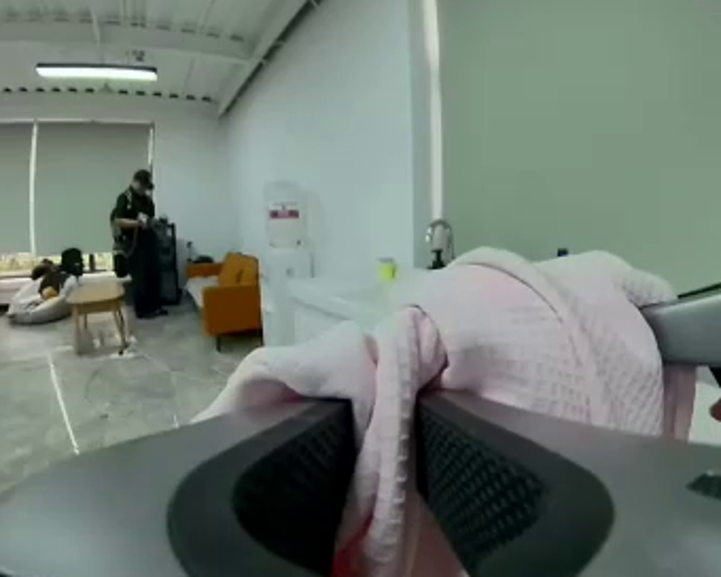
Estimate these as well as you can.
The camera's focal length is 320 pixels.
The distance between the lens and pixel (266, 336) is 2.37 m.
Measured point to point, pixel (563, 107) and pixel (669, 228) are 0.55 m apart.
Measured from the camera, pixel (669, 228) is 0.71 m away.
